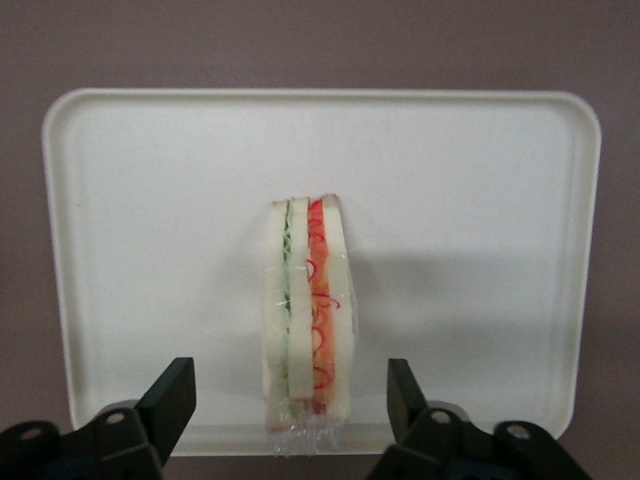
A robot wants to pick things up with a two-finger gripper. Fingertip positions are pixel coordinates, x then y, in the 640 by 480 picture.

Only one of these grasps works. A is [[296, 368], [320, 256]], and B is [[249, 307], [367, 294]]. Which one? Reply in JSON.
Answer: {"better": "B", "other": "finger_hits_object"}

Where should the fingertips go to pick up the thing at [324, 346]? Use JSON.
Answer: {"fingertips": [[249, 316], [367, 311]]}

